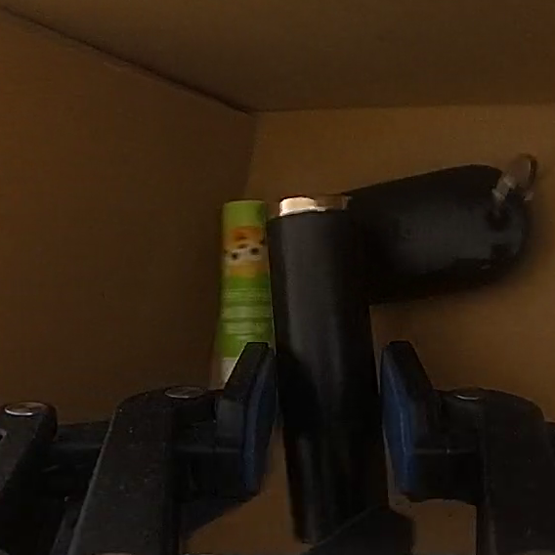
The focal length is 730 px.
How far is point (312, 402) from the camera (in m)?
0.128
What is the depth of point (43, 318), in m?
0.156
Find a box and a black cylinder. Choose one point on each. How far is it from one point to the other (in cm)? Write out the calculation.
Box: pixel (61, 156), depth ≈ 15.9 cm
Black cylinder: pixel (324, 381), depth ≈ 12.9 cm
Gap in the image plane ≈ 7.3 cm
Depth gap = 15.9 − 12.9 = 3.0 cm
Straight-line distance = √(gap in the image plane² + depth gap²) = √(7.3² + 3.0²) = 7.9 cm
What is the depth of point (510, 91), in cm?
15.5
